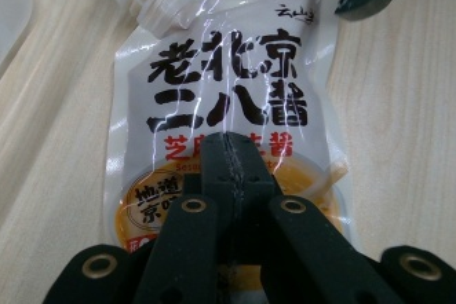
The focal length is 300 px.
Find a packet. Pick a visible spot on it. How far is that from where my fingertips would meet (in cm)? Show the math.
Where the fingertips would meet: at (223, 158), depth ≈ 11.4 cm
Packet: at (229, 74), depth ≈ 10.8 cm
Forward = object depth - fingertip depth = 10.8 - 11.4 = -0.6 cm
Right of the fingertips ≈ 0.2 cm
Down from the fingertips ≈ -3.1 cm
Distance = √(forward² + right² + down²) = √((-0.6)² + 0.2² + (-3.1)²) = 3.2 cm
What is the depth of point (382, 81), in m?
0.134
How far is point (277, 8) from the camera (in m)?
0.112
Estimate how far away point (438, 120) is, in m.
0.129
